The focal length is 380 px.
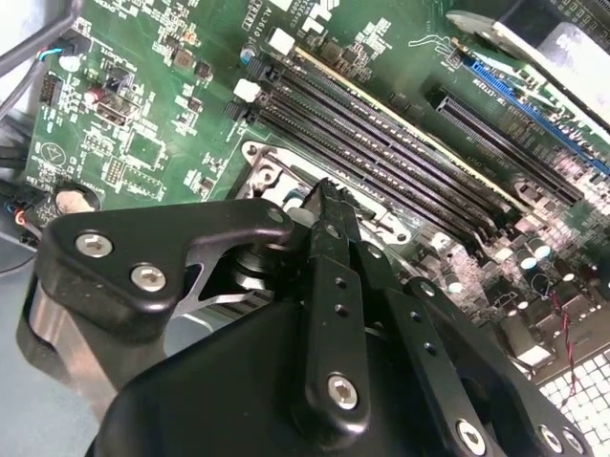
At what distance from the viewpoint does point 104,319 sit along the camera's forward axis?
0.067 meters

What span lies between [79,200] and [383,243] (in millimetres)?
165

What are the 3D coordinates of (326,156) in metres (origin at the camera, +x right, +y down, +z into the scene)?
(0.010, -0.035, 0.182)

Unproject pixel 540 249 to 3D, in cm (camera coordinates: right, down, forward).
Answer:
(12.6, 1.1, 20.2)

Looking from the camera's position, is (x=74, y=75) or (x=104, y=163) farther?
(x=104, y=163)

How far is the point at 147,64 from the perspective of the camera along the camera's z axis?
165 mm

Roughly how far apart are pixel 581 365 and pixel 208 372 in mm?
229

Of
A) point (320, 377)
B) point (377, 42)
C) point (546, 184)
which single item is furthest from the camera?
point (546, 184)

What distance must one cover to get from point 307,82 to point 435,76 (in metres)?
0.056

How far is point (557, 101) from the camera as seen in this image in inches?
3.97

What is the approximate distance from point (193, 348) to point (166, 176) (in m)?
0.147

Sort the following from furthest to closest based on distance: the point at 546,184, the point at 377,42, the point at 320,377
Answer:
the point at 546,184 > the point at 377,42 > the point at 320,377

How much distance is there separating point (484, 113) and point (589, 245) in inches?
4.14

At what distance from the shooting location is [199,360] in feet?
0.210

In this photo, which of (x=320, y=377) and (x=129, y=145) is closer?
(x=320, y=377)

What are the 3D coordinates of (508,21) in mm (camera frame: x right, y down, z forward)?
(50, -51, 93)

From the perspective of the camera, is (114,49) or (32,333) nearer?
(32,333)

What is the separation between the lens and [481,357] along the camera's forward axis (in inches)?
3.74

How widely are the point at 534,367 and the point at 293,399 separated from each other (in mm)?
221

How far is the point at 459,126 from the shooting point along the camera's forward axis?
0.164 meters

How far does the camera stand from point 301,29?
0.508 feet

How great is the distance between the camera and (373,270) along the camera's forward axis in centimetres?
11.3

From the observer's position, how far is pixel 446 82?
16.4cm
